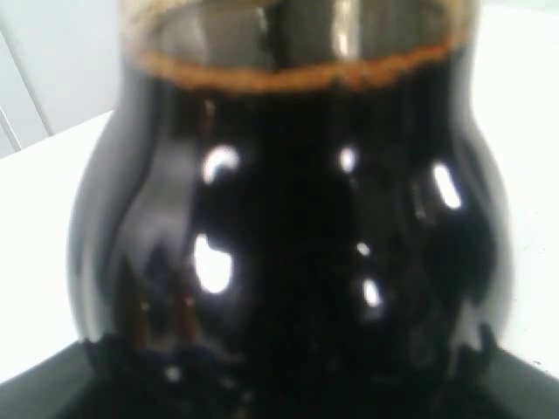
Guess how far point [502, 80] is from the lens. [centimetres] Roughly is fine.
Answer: 47
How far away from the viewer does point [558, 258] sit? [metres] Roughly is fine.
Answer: 0.28
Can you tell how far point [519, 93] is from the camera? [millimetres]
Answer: 448
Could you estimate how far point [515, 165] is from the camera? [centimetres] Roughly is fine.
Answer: 36
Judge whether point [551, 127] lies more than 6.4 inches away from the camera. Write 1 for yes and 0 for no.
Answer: 1
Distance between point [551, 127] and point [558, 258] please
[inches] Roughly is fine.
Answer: 7
